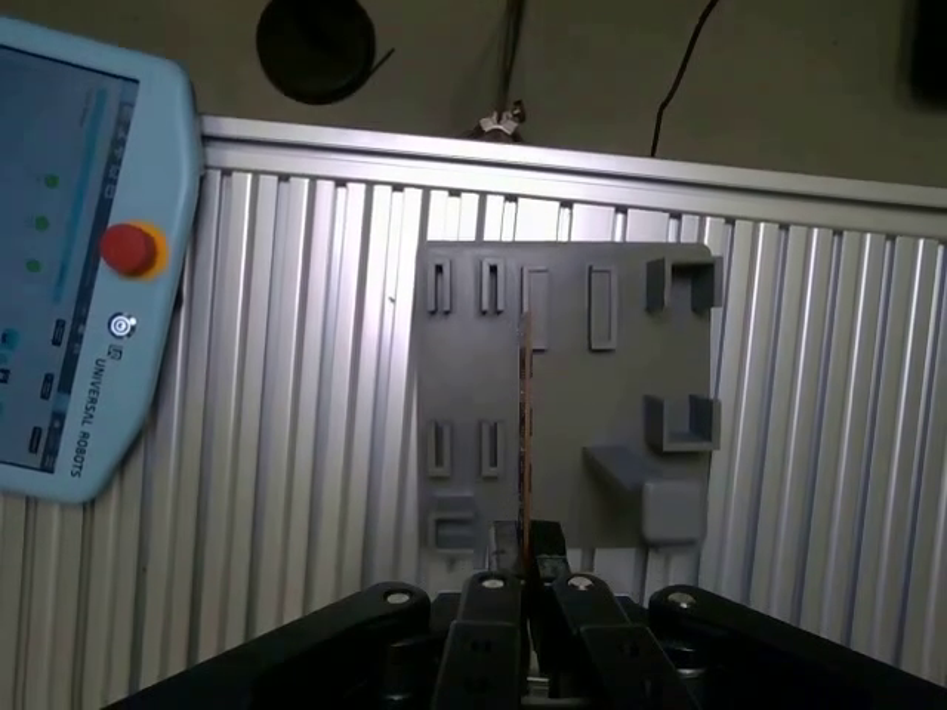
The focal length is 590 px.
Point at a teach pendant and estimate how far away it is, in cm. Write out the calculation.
Position in the image: (74, 265)
Opposite edges: (101, 43), (101, 490)
Size in pixels = 490 - 43 = 447 px
Actual size ≈ 28.6 cm
Depth = focal length × actual size / size in pixels = 590 × 28.6 / 447 = 37.7 cm
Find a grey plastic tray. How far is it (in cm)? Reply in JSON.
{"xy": [592, 413], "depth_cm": 41.0}
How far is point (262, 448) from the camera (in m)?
0.414
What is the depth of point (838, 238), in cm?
42.0
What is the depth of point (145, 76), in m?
0.365
